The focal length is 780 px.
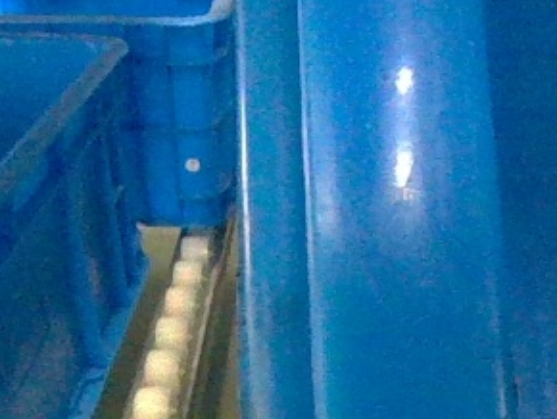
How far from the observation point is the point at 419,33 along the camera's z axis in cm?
7.1

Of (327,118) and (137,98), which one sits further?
(137,98)

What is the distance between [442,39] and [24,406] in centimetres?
35.5

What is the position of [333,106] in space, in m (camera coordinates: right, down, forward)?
(0.005, -0.009, 0.071)

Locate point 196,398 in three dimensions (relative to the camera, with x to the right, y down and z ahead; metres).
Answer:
(-0.050, 0.116, 0.470)

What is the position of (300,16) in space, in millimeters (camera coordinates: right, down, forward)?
(2, -18, 75)

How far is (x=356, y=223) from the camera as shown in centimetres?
6.7

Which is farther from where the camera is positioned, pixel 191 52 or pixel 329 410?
pixel 191 52

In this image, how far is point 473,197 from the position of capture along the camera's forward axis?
0.218 feet

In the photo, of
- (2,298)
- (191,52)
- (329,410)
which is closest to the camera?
(329,410)

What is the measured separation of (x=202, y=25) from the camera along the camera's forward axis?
537 millimetres

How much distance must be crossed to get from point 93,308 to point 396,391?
1.398ft

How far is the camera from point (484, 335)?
0.205 ft

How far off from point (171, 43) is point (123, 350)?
20.3 cm

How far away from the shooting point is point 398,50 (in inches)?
2.80

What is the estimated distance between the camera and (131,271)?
54.0 centimetres

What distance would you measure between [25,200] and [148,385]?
15.8 cm

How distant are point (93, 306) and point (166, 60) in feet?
0.574

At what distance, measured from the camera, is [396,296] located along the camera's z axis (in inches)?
2.53

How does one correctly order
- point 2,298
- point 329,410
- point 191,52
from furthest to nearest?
point 191,52 > point 2,298 > point 329,410

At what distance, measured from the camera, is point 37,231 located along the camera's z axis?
0.391 m

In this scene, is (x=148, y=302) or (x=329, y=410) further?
(x=148, y=302)
